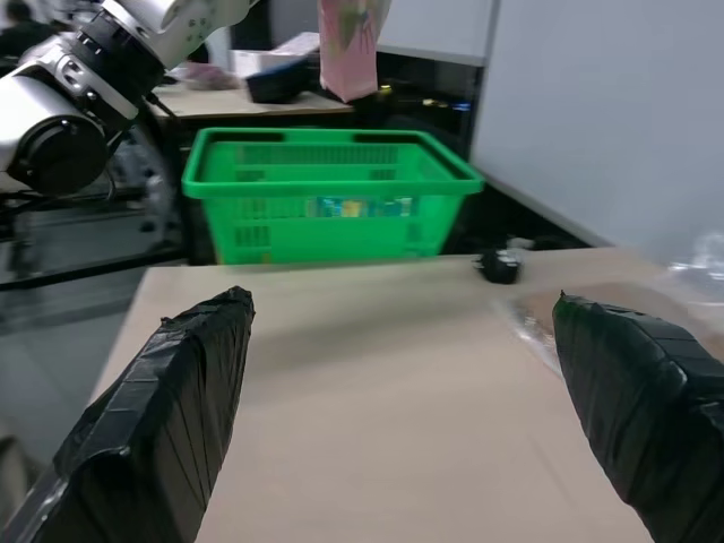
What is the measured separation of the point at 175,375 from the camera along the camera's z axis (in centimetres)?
6.5

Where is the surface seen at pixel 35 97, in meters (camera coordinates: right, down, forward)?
(-0.207, -0.113, 0.282)

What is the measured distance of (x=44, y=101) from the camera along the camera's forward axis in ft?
0.928

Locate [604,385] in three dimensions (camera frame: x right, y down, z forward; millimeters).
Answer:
(44, 20, 80)

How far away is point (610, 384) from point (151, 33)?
344 mm

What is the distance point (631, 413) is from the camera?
0.235 feet

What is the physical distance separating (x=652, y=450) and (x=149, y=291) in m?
0.575

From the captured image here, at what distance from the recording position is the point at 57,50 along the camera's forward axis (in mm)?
293

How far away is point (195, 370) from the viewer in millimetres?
69

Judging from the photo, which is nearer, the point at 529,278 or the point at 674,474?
the point at 674,474

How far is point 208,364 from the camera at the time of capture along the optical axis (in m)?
0.074

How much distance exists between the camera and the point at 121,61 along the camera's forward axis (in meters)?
0.304

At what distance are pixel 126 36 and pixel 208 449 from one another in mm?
325

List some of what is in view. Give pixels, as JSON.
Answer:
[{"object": "green basket", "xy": [329, 197]}]

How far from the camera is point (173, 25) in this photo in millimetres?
304

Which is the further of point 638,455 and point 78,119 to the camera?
point 78,119

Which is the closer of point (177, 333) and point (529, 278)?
point (177, 333)

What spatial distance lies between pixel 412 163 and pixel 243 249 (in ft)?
1.250
